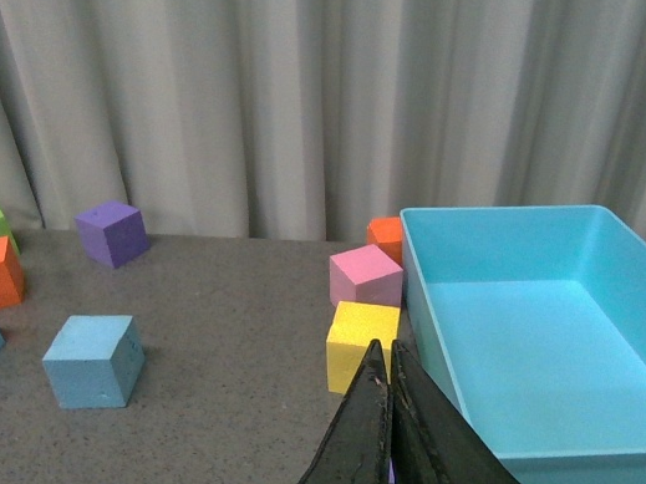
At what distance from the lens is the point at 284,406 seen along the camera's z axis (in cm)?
44.7

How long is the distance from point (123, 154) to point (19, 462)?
415 mm

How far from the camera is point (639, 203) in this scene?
0.661 metres

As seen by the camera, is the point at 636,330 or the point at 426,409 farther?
the point at 636,330

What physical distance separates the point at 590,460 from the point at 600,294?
0.321 meters

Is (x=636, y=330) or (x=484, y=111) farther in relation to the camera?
(x=484, y=111)

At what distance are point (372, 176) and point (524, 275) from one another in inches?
9.35

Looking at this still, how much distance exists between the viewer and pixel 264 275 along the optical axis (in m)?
0.632

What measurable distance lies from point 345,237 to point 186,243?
23.5cm

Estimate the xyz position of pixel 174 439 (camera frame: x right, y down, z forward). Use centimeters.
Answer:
(-12.5, 16.7, 41.8)

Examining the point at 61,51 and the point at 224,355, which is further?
the point at 61,51

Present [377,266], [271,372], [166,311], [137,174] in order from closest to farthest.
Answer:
[271,372] → [377,266] → [166,311] → [137,174]

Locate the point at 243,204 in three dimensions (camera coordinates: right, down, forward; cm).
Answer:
(-11.3, -5.3, 70.8)

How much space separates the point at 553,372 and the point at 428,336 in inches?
5.92

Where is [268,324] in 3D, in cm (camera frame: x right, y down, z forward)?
(-6.0, 9.1, 54.8)

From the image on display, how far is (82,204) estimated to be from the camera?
0.702 m

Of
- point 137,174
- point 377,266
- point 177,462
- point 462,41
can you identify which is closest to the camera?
point 177,462

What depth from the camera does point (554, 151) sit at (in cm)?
67.0

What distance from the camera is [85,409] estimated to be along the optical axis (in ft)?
1.468

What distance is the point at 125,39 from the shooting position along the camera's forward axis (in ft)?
1.986

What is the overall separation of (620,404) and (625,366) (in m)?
0.055

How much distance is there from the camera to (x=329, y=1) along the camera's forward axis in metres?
0.591

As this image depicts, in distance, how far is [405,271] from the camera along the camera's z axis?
55.2 cm
